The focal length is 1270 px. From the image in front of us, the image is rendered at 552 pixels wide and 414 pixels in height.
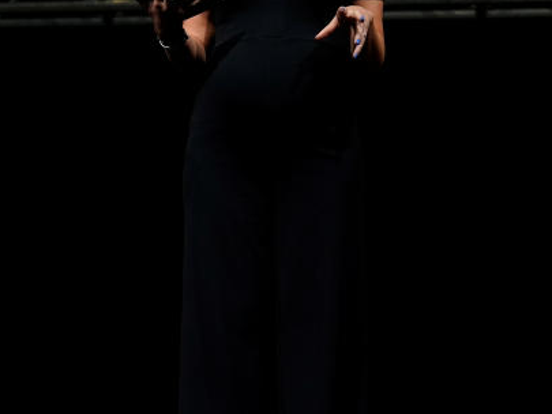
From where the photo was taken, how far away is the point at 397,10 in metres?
4.66

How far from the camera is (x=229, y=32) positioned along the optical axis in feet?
7.03

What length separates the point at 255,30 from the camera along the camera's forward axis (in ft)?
6.95

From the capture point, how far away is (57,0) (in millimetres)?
5015

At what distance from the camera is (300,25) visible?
212cm
